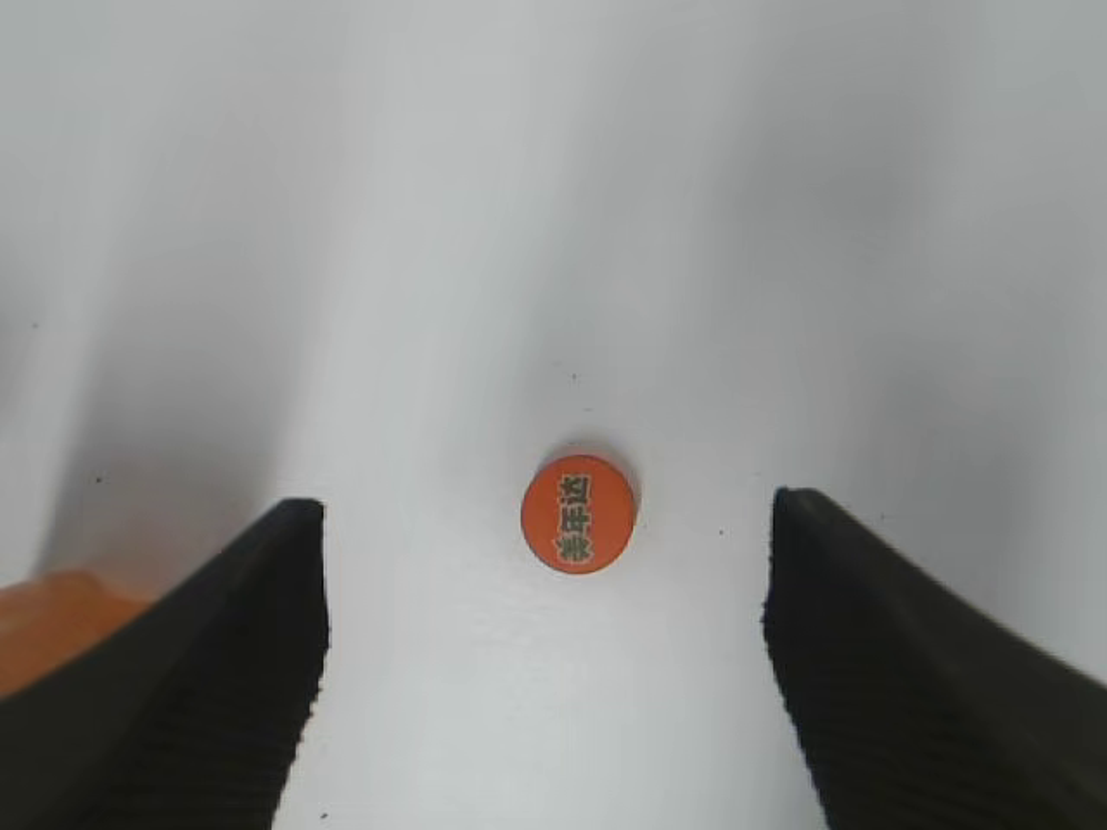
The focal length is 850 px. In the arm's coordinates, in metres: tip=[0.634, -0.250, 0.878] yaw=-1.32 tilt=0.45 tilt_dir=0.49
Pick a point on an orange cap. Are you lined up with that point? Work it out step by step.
Orange cap: at (578, 505)
Where the gripper would land: (581, 492)
Error right in the picture ≈ -0.001 m
Error up in the picture ≈ -0.004 m
Picture right, in the arm's axes = (cos(yaw), sin(yaw)) = (cos(-1.32), sin(-1.32)) = (0.248, -0.969)
Picture up, in the arm's axes = (-sin(yaw), cos(yaw)) = (0.969, 0.248)
Move = error right × picture right + error up × picture up = -0.001 × (0.248, -0.969) + (-0.004) × (0.969, 0.248) = (-0.004, 0.000) m
Target = tip + move = (0.634, -0.250) + (-0.004, 0.000) = (0.630, -0.250) m
Length of the move = √((-0.004)² + 0.000²) = 0.004 m
Lined up (within 0.02 m)? 0.004 < 0.02, so yes
